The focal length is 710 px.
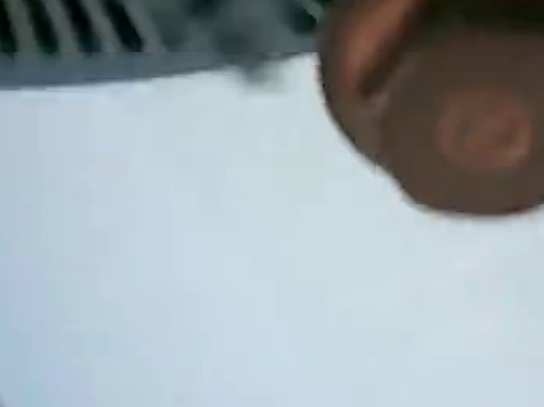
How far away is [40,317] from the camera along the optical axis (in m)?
0.225

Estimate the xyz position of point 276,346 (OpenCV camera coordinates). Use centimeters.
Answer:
(0.2, 4.8, 24.2)

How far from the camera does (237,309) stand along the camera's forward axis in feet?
0.804

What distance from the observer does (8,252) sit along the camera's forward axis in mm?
234

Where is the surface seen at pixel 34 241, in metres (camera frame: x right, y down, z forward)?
(-0.078, 0.012, 0.238)

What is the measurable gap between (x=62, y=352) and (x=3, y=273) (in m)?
0.032

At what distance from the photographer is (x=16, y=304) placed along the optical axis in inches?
8.87

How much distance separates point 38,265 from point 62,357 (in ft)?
0.106

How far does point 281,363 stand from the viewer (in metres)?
0.239

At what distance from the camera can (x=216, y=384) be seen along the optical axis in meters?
0.228

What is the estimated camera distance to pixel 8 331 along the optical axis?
0.220m

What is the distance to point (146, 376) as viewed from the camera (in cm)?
22.4

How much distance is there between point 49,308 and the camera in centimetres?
22.7

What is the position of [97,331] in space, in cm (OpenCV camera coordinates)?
(-5.5, 4.0, 22.7)
